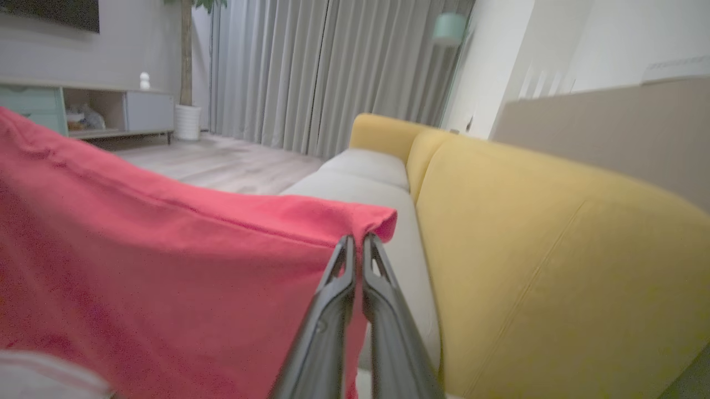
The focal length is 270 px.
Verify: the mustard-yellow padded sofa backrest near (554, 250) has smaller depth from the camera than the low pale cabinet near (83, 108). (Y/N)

Y

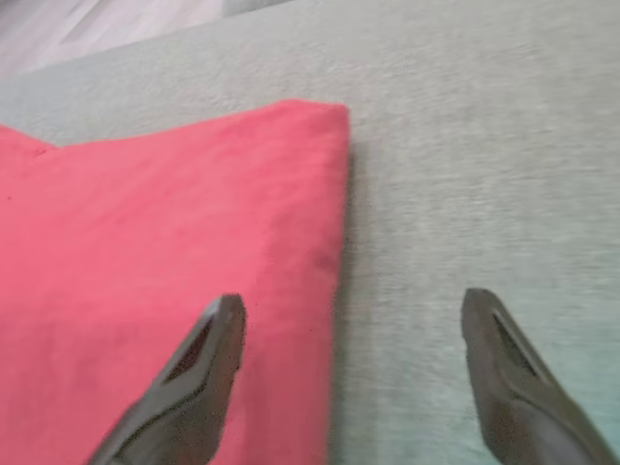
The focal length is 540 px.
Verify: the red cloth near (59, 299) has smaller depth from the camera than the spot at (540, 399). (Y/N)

N

